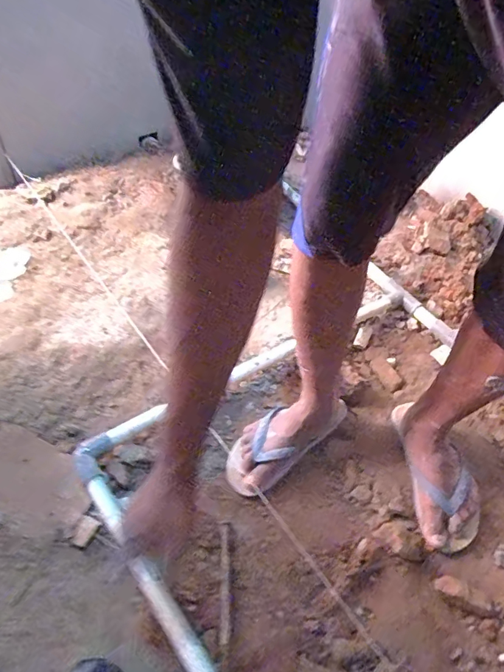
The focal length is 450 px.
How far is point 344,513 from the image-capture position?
755 mm

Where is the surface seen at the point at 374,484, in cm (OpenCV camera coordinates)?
(21.3, 25.7, 78.9)

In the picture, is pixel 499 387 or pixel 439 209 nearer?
pixel 499 387

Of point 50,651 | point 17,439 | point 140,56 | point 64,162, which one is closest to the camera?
point 50,651

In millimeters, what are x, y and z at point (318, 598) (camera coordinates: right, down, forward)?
(96, 381, 661)

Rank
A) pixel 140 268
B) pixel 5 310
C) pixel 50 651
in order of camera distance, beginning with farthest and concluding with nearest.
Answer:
1. pixel 140 268
2. pixel 5 310
3. pixel 50 651

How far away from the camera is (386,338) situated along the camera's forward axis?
101.7 cm

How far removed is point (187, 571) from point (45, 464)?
0.29m

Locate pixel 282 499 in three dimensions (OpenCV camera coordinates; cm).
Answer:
(5.0, 26.9, 75.0)

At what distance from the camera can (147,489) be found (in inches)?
28.22

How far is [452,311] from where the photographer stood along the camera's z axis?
39.78 inches

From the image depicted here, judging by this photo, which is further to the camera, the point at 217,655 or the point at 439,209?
the point at 439,209

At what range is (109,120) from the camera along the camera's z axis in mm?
1604

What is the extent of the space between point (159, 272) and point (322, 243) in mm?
580

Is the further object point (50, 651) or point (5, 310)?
point (5, 310)

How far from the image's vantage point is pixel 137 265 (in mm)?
1073

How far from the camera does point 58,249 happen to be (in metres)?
1.10

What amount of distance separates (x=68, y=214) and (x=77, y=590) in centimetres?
88.9

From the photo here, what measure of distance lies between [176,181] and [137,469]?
879mm

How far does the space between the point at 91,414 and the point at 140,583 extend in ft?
0.98

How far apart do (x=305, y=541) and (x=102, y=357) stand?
492mm

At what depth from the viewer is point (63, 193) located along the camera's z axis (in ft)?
3.98

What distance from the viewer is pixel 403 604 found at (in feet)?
2.16
